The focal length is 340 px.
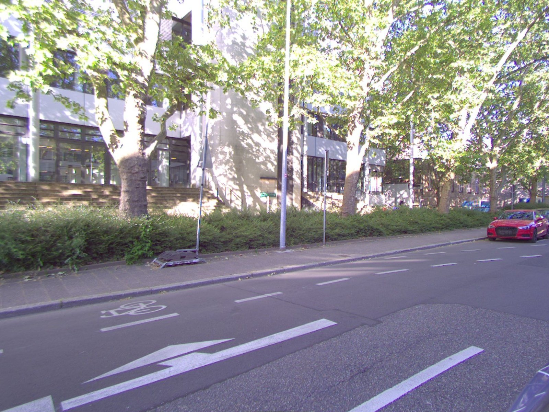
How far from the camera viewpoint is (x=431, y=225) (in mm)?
17339

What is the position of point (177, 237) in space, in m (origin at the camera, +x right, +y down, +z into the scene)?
(-2.48, 0.77, 8.76)

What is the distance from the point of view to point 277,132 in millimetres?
21001

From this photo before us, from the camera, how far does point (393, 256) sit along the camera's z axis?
10.4 metres

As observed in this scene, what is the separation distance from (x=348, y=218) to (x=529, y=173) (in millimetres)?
26133

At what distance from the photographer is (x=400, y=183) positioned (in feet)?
150

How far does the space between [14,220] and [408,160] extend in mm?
41574

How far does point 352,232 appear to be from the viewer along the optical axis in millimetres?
13183

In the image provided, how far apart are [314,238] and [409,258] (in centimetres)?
316

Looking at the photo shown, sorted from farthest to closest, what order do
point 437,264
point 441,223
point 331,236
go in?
point 441,223
point 331,236
point 437,264

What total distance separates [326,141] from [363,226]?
18.8 meters

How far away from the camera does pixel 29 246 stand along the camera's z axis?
21.6ft

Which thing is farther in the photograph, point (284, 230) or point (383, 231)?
point (383, 231)

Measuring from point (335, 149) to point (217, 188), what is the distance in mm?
16336

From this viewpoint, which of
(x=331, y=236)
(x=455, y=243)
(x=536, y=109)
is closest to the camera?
(x=331, y=236)

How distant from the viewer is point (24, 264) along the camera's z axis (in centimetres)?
668

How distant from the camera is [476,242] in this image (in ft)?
47.1

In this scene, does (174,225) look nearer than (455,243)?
Yes

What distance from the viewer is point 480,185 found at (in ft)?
203

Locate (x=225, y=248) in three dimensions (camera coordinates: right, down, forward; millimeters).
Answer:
(-1390, 1148, 9611)

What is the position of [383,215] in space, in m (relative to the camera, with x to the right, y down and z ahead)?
(5.30, 0.43, 16.51)

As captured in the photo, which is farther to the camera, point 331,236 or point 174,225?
point 331,236

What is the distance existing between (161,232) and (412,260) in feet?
22.3
